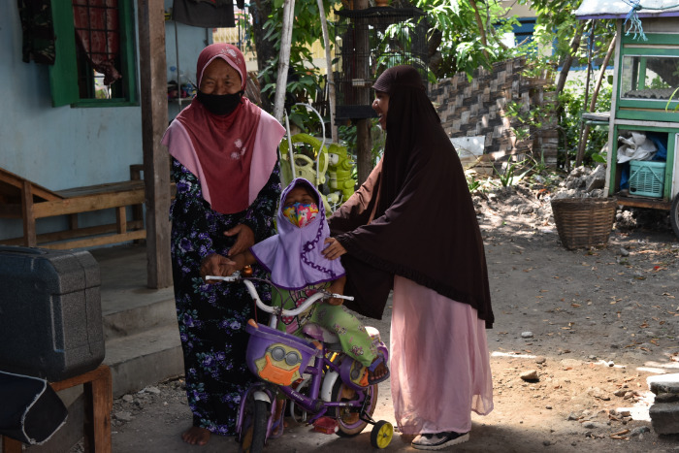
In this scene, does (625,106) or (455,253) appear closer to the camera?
(455,253)

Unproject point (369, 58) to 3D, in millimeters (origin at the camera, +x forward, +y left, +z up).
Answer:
(6965, -270, 1534)

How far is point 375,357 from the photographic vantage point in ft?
12.2

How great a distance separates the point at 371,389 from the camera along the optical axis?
394 centimetres

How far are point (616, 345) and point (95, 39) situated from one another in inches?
209

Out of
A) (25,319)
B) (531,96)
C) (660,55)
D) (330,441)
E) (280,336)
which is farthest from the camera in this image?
(531,96)

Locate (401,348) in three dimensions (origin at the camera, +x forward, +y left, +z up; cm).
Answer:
(393, -32, -63)

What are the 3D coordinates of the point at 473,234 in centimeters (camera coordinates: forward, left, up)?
(370, -65, -4)

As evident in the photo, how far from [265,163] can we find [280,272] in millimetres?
564

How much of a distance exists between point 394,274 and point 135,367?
194 cm

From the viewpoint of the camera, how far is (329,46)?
7.25m

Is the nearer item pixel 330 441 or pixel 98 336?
pixel 98 336

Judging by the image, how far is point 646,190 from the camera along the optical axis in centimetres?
887

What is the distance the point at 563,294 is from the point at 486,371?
3.23 meters

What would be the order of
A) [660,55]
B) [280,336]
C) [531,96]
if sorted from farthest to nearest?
1. [531,96]
2. [660,55]
3. [280,336]

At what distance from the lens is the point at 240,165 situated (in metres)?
3.65

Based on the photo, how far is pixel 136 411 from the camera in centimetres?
445

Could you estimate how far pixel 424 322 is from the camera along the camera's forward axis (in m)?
3.79

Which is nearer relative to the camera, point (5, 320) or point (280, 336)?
point (5, 320)

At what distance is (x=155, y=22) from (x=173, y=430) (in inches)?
111

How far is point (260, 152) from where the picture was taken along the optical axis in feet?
12.0

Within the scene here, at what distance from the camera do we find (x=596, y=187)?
392 inches

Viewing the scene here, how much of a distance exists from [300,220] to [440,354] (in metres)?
1.01
